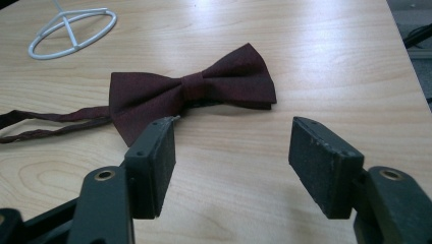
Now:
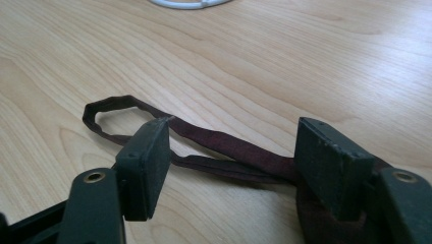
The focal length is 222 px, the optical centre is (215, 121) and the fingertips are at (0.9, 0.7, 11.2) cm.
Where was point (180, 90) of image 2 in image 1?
[60, 100]
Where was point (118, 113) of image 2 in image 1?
[13, 128]
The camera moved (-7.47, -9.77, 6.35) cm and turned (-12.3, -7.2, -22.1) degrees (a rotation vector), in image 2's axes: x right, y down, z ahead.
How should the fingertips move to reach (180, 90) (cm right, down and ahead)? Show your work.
Same point in image 1: (60, 100)
Lens distortion: small
Corrected for the turn = (60, 100) rotated by (12.3, 7.2, 22.1) degrees = (116, 2)
Disparity in y = 2 − 90 = -88 px
Pixels from centre = 2 − 121 = -119 px
Depth = (focal length × move down − pixels from centre × move ahead) / disparity = (222 × (-9.77) − (-119) × 6.35) / (-88) = (-2168.94 − (-755.65)) / (-88) = -1413.29 / (-88) = 16.1 cm
Right of the camera = (x − centre x) × depth / focal length = (180 − 215) × 16.1 / 222 = -2.5 cm
Down from the camera = (y − centre y) × depth / focal length = (90 − 121) × 16.1 / 222 = -2.2 cm
Offset = (right, down, depth) − fingertips = (-2.5, -2.2, 16.1) − (0.9, 0.7, 11.2) = (-3.4, -2.9, 4.9) cm
Between the fingers? no
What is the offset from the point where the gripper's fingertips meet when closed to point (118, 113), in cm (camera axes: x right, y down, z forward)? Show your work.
Same point in image 1: (13, 128)
Lens distortion: small
Corrected for the turn = (13, 128) rotated by (12.3, 7.2, 22.1) degrees = (70, 14)
Disparity in y = 14 − 113 = -99 px
Pixels from centre = 14 − 121 = -107 px
Depth = (focal length × move down − pixels from centre × move ahead) / disparity = (222 × (-9.77) − (-107) × 6.35) / (-99) = (-2168.94 − (-679.45)) / (-99) = -1489.49 / (-99) = 15.0 cm
Right of the camera = (x − centre x) × depth / focal length = (118 − 215) × 15.0 / 222 = -6.6 cm
Down from the camera = (y − centre y) × depth / focal length = (113 − 121) × 15.0 / 222 = -0.5 cm
Offset = (right, down, depth) − fingertips = (-6.6, -0.5, 15.0) − (0.9, 0.7, 11.2) = (-7.5, -1.2, 3.8) cm
Between the fingers? no
